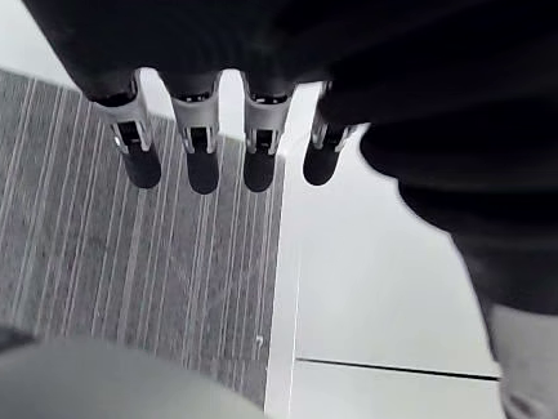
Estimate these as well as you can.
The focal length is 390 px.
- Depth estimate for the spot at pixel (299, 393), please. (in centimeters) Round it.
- 58 cm
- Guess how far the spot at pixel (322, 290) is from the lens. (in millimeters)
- 581 mm
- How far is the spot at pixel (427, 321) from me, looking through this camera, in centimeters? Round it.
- 39 cm
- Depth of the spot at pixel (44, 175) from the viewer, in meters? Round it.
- 0.62 m
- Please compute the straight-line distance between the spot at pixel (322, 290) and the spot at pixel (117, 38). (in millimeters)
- 537 mm
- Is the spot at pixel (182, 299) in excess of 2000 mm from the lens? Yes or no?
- no
